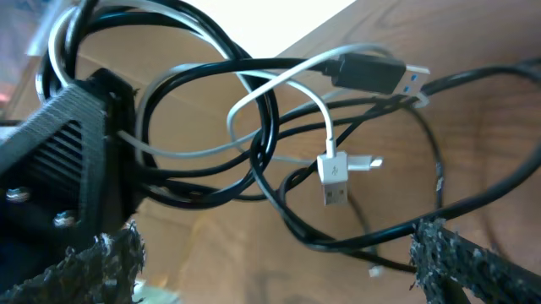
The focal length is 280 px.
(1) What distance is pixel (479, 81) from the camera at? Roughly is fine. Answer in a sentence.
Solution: From the viewpoint of this photo, pixel (479, 81) is 265 millimetres away.
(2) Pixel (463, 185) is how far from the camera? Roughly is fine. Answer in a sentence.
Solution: From where the picture was taken, pixel (463, 185) is about 243 millimetres away.
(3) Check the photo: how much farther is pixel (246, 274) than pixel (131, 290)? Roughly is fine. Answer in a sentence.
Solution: Relative to the camera, pixel (246, 274) is deeper than pixel (131, 290) by 429 millimetres.
